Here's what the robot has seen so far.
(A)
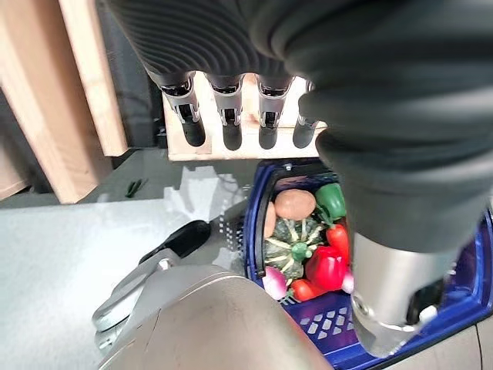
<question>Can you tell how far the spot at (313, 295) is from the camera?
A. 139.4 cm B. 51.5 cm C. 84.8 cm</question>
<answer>B</answer>
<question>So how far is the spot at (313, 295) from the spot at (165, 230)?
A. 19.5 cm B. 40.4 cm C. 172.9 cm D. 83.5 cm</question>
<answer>B</answer>
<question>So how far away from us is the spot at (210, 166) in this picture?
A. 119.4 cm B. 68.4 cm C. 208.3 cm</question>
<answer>B</answer>
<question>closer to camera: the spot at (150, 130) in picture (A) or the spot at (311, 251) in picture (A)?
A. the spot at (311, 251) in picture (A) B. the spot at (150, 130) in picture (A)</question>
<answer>B</answer>
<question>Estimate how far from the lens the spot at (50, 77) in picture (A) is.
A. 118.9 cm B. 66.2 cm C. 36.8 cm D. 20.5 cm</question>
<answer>D</answer>
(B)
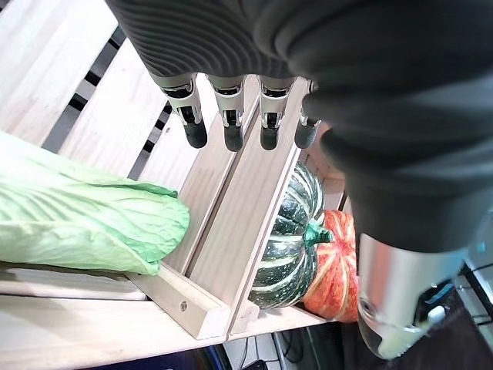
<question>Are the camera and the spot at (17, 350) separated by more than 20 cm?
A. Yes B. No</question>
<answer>B</answer>
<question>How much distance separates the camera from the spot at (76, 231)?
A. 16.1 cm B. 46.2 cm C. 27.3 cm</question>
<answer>A</answer>
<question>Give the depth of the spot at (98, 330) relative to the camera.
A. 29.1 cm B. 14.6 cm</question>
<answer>B</answer>
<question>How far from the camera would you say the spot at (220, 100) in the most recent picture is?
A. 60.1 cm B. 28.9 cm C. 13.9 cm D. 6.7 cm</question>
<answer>C</answer>
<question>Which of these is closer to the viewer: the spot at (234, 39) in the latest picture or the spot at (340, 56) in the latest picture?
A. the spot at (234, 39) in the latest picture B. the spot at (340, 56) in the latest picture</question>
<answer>B</answer>
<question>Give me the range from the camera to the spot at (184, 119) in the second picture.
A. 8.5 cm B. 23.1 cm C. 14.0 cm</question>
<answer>C</answer>
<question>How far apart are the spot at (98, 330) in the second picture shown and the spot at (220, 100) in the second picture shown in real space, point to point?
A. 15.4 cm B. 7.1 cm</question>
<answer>A</answer>
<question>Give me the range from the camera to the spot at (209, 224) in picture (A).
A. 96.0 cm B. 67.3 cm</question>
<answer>B</answer>
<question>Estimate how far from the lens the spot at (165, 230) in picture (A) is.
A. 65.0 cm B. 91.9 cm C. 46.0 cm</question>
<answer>A</answer>
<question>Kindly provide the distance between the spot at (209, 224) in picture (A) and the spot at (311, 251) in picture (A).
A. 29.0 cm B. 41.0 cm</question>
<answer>A</answer>
